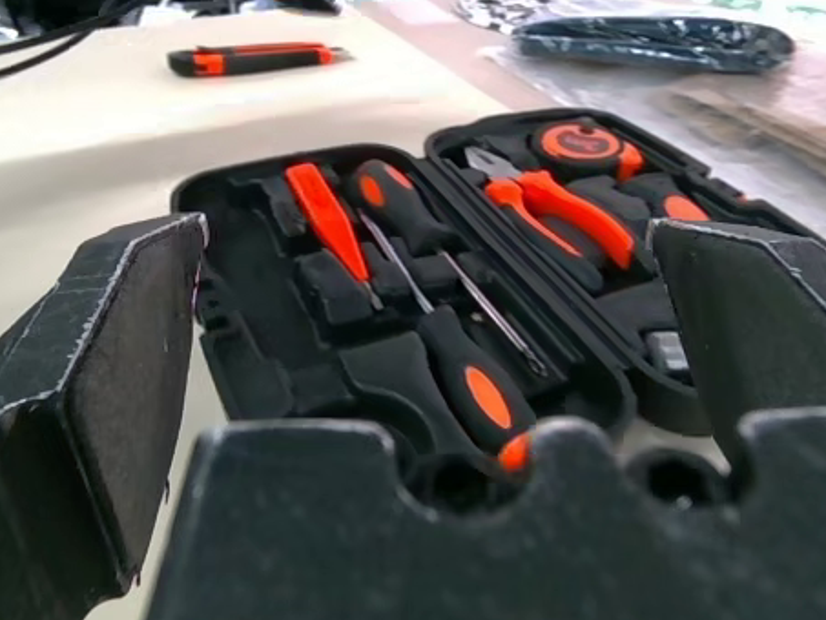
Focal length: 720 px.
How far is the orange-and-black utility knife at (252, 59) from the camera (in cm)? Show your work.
Real size ≈ 16.0 cm
Opposite edges: (168, 63), (348, 55)
Size in pixels = √((348 - 168)² + (63 - 55)²) = 180 px
Depth = focal length × real size / size in pixels = 720 × 16.0 / 180 = 64.0 cm
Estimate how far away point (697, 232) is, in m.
0.09
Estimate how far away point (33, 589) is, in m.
0.06
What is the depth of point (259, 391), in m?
0.27
